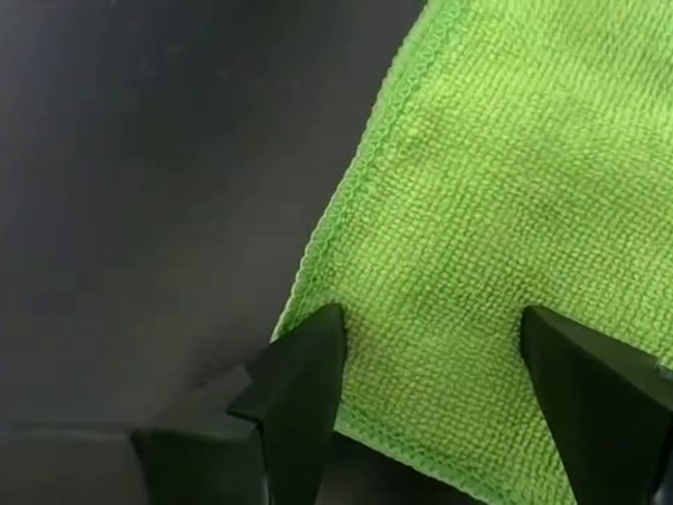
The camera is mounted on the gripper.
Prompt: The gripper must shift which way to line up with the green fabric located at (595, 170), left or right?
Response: right

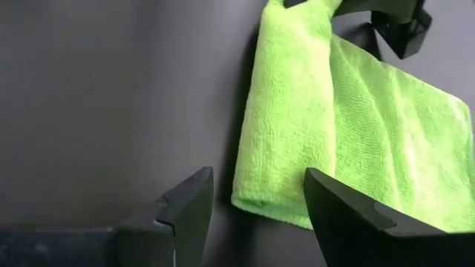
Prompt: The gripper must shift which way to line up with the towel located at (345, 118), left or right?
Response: right

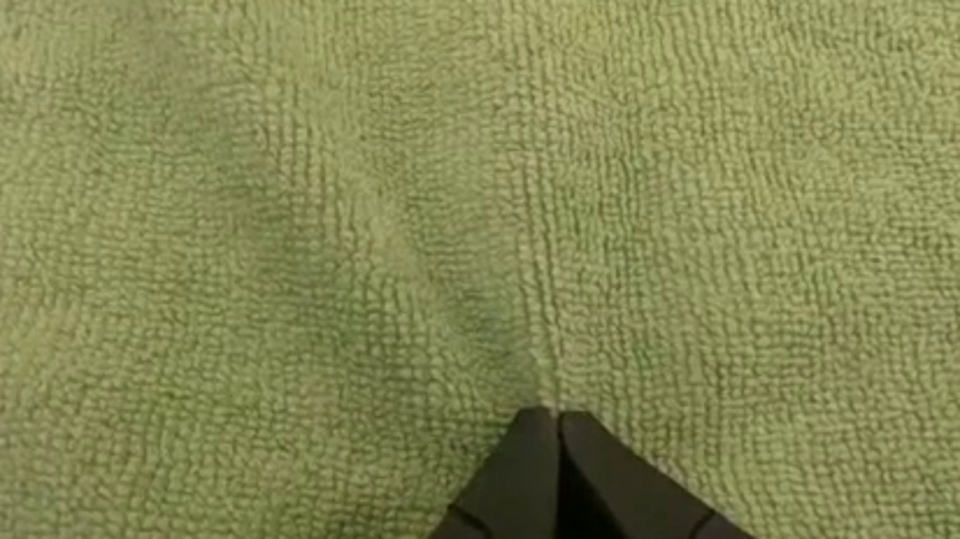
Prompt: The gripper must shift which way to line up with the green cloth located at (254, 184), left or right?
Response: left

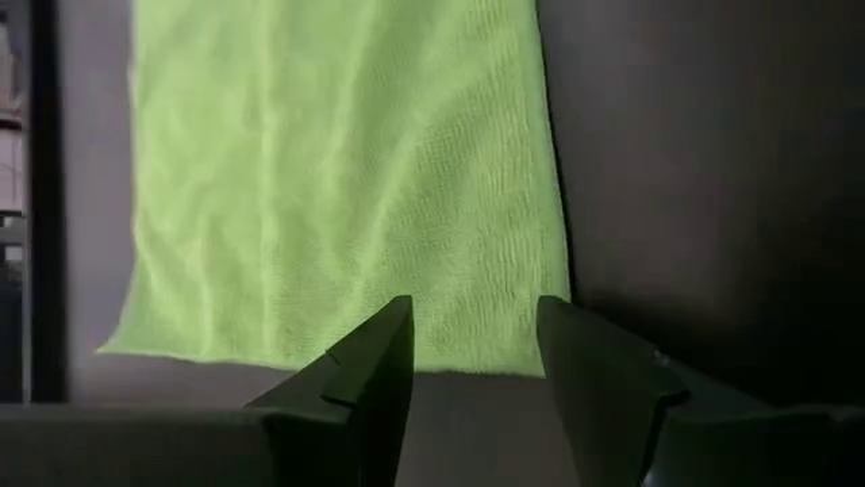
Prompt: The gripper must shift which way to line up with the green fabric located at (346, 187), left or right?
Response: left

